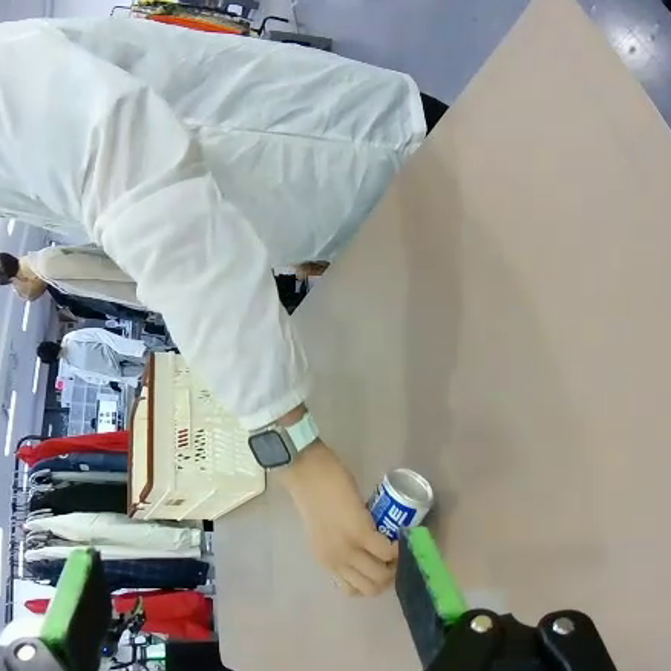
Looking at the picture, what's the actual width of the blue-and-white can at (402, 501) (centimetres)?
5.0

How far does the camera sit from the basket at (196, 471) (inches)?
35.9

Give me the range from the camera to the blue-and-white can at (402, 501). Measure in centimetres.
47.0

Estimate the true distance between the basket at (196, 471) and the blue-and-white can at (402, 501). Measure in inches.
19.8

